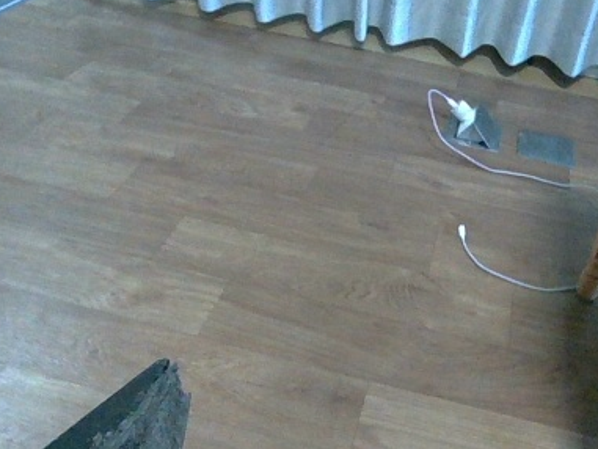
Seen from the camera, which is farther off, the surface at (382, 322) or the surface at (126, 200)?
surface at (126, 200)
The surface at (534, 182) vs the surface at (308, 371): is the first one nearer the camera?
No
The surface at (517, 247) — depth? (in mm) Number only.
1075
Say the depth of the surface at (51, 181). (in mm) Number only.
1162
Along the viewing direction, how far away is the surface at (126, 170)? (in mm) Number only.
1200
